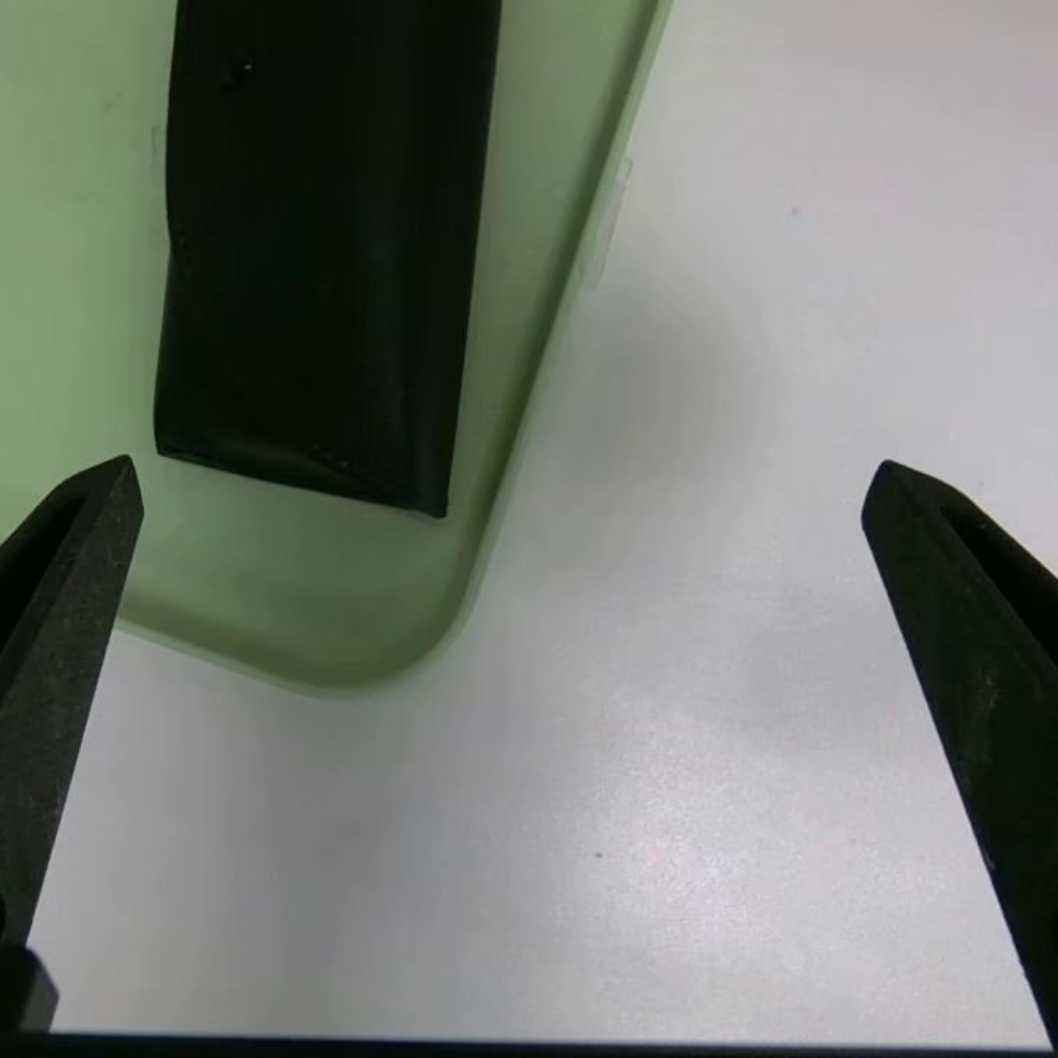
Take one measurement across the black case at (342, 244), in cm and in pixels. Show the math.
Real size ≈ 6.5 cm
Edges: (169, 227), (471, 258)
Size in pixels = sqrt((471 - 169)^2 + (258 - 227)^2) = 304 px
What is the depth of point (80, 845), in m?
0.25
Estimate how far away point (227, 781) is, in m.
0.24
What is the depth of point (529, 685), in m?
0.23
